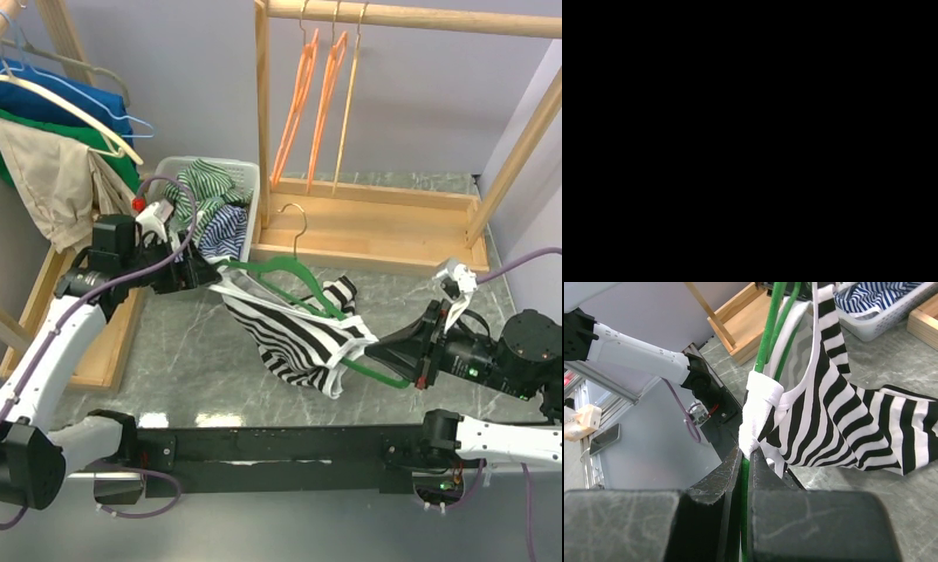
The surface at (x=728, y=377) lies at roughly 27 in from the camera.
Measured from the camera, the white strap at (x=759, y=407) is 5 in away.
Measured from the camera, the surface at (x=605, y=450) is 32 in away.
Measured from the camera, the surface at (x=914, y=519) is 15 in away.
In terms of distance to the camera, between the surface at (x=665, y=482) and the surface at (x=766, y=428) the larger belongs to the surface at (x=665, y=482).
